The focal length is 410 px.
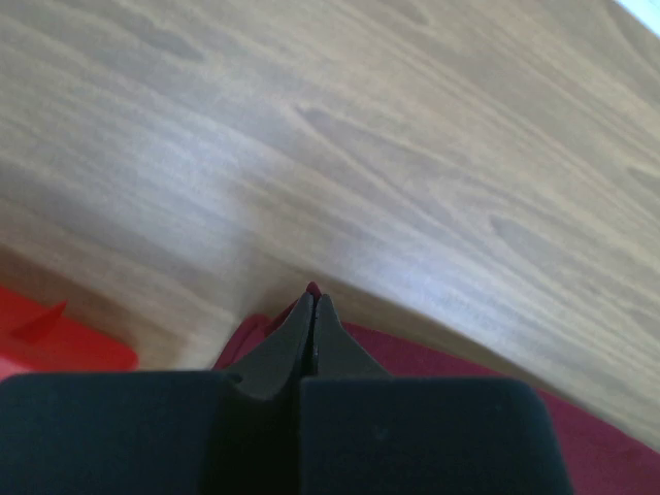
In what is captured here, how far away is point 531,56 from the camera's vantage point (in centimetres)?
21.8

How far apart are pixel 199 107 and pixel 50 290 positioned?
0.378 feet

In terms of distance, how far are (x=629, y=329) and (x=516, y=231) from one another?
10.5cm

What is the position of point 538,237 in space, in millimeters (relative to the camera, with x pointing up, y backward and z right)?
(9, -234, 120)

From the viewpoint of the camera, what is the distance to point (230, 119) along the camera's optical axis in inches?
7.80

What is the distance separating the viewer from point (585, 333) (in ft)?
0.81

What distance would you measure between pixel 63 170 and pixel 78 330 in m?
0.08

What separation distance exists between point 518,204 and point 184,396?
0.761ft

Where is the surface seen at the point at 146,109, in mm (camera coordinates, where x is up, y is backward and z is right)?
(68, -192, -89)

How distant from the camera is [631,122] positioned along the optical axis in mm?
233

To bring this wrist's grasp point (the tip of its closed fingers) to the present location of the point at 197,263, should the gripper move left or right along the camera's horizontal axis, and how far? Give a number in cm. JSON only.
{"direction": "left", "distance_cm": 6.2}

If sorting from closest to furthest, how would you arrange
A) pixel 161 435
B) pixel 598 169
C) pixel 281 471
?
pixel 161 435 → pixel 281 471 → pixel 598 169

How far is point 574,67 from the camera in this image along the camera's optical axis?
0.731 ft

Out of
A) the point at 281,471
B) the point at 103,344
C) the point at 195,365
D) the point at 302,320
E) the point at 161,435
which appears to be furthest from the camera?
the point at 195,365

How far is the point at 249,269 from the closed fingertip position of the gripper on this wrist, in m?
0.07

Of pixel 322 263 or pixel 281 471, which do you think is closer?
pixel 281 471

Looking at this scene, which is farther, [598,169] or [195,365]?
[598,169]

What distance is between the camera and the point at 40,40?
18.1 centimetres

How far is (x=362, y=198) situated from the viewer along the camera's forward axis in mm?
214

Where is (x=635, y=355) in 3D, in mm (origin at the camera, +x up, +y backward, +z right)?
(-66, -256, 194)

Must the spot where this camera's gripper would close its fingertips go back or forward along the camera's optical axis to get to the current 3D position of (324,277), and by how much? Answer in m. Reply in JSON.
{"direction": "forward", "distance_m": 0.067}

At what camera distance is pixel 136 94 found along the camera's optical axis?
19.0 cm

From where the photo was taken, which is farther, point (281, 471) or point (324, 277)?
point (324, 277)

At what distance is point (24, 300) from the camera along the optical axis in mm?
188

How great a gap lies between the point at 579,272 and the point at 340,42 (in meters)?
0.19

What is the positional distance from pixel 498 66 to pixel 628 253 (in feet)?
0.46

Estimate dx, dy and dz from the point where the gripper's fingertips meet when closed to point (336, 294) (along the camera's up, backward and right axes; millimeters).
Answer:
(-4, -69, 9)
